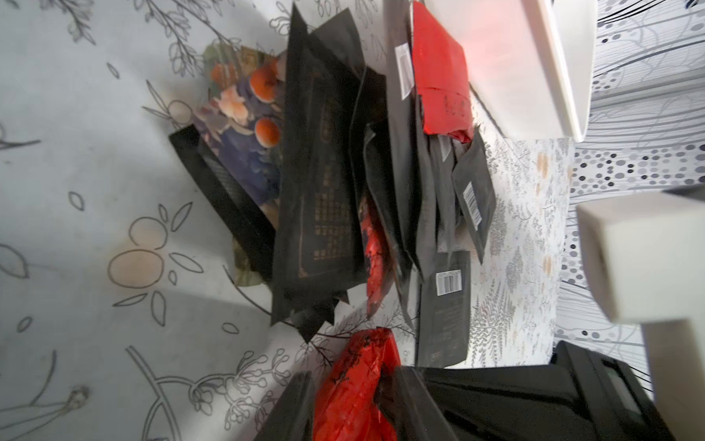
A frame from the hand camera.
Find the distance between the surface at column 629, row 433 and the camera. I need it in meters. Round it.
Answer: around 0.09 m
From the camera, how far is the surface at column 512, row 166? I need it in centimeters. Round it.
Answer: around 32 cm
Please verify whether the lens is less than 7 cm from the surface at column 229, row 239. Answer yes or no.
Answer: no
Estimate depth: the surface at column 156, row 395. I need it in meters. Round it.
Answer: around 0.08 m
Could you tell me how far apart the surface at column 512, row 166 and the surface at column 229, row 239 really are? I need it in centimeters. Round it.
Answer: around 33 cm
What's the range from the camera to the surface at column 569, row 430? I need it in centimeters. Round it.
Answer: around 9 cm
